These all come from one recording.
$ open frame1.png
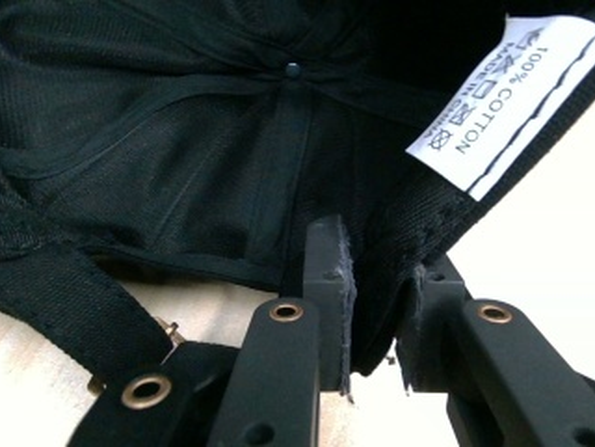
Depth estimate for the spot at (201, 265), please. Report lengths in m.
0.120
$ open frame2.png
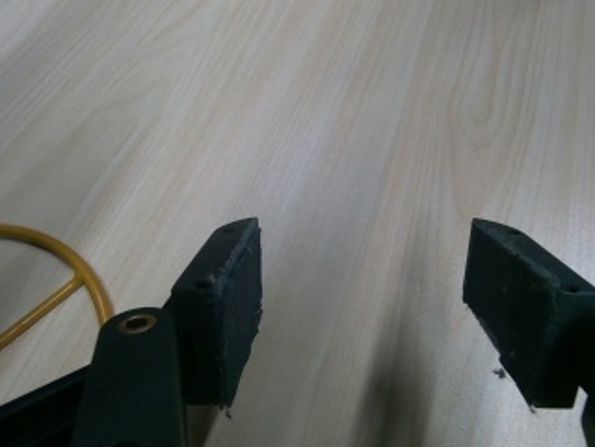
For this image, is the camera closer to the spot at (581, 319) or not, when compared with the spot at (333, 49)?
Yep.
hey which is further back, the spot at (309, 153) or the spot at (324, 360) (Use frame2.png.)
spot at (309, 153)
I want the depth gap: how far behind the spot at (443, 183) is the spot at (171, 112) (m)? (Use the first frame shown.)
0.076
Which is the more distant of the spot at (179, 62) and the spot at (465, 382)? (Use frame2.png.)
spot at (179, 62)
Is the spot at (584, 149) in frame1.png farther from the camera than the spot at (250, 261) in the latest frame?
Yep.
